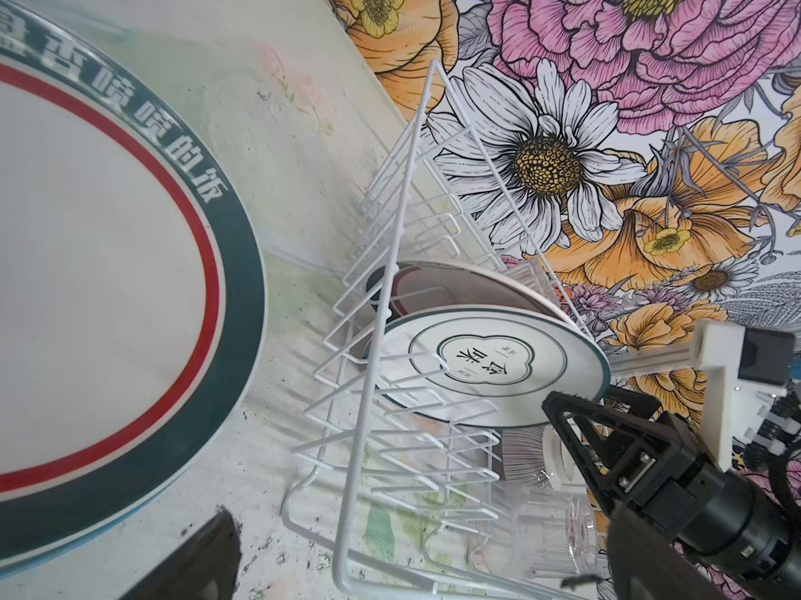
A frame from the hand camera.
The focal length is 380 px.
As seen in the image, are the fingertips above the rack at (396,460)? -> No.
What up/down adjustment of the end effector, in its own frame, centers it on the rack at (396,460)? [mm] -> Shift 152 millimetres down.
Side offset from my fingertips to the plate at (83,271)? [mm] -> Around 144 millimetres to the left.
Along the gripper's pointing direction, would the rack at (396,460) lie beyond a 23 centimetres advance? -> no
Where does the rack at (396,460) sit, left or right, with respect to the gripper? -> Going by the photo, left.
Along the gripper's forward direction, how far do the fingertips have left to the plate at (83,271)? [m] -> That'd be 0.093 metres.
